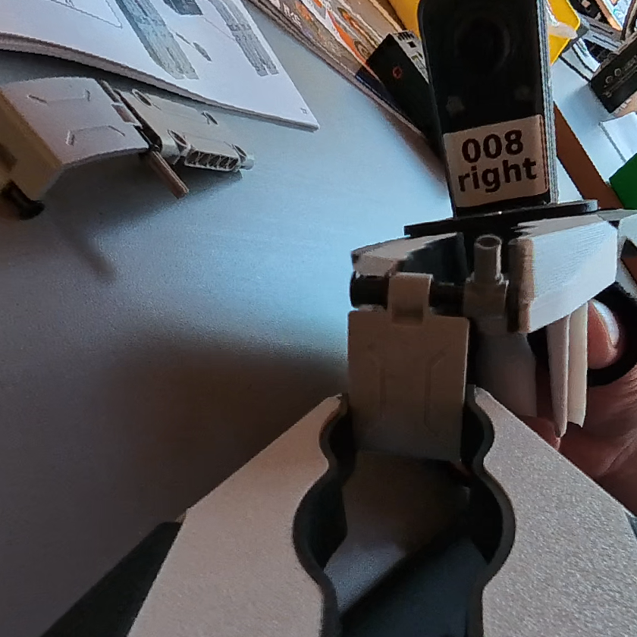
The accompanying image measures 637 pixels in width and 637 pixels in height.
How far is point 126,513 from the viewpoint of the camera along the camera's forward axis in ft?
0.522

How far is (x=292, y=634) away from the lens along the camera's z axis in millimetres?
71

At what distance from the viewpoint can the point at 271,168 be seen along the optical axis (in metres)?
0.310

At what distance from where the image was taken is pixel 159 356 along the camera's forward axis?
0.199 meters

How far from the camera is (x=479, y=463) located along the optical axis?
100 mm

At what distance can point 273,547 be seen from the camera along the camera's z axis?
86 mm
